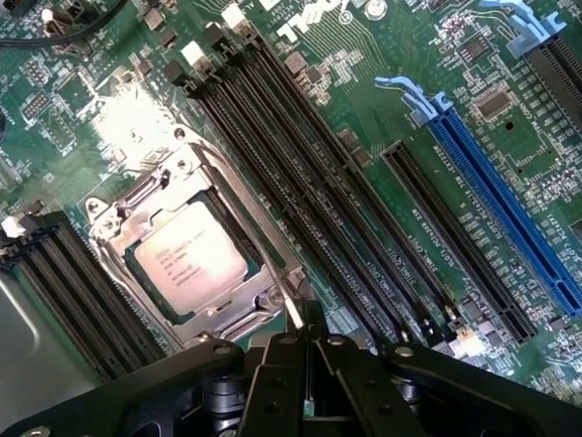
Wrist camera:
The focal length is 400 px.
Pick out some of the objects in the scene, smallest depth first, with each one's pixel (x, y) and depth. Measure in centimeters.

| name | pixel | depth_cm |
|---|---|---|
| black expansion slot | [427, 199] | 15.0 |
| black memory slot | [357, 185] | 15.6 |
| black memory slot | [248, 79] | 15.8 |
| black memory slot | [251, 123] | 16.2 |
| black memory slot | [301, 227] | 16.4 |
| silver computer processor | [191, 259] | 17.3 |

